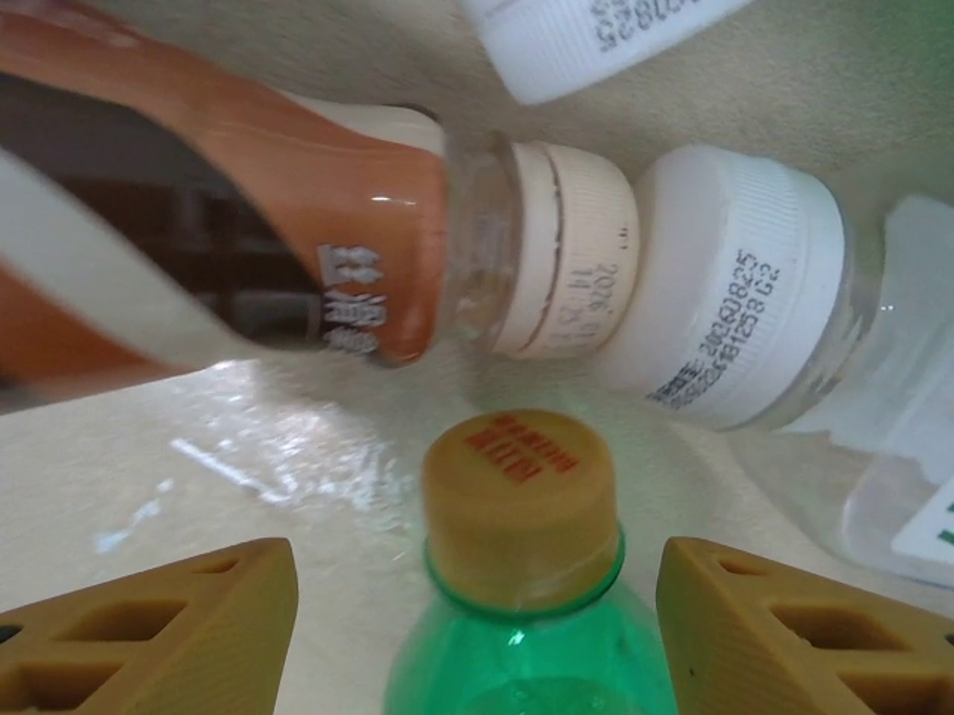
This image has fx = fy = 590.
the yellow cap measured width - 2.7 centimeters
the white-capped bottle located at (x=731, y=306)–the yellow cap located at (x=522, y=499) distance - 3.6 centimeters
